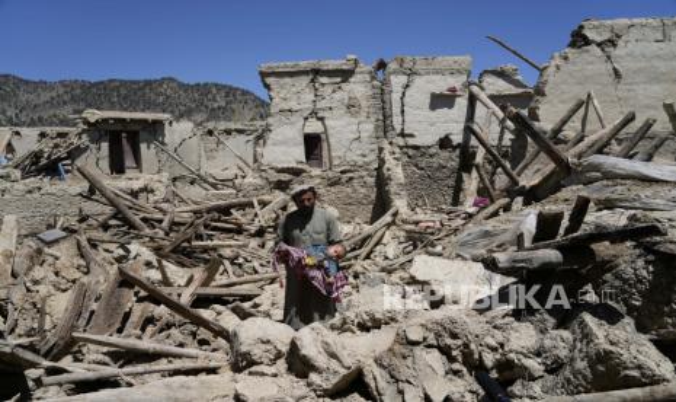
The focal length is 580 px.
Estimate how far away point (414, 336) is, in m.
3.279
